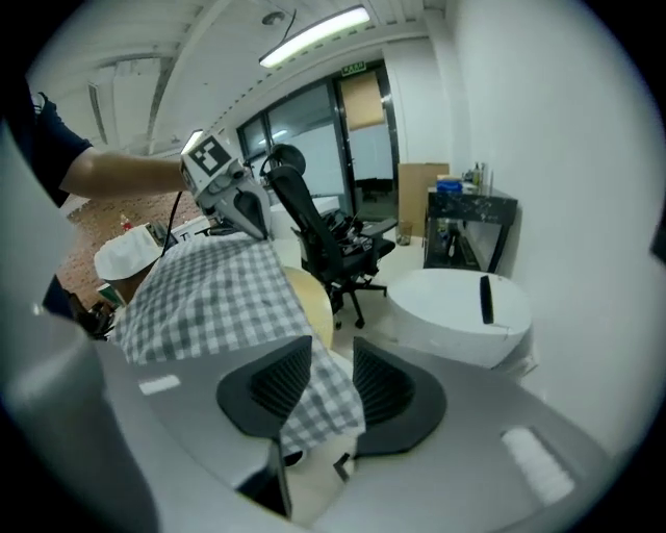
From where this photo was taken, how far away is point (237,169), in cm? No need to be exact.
Approximately 21cm.
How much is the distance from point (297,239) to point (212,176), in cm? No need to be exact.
Somewhere around 260cm.
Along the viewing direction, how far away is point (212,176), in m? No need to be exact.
0.19m from the camera.
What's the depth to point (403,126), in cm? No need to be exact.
The camera is 150cm from point (403,126).
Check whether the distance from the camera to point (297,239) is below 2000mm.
no
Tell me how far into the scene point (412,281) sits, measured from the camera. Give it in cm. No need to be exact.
Close to 75cm.
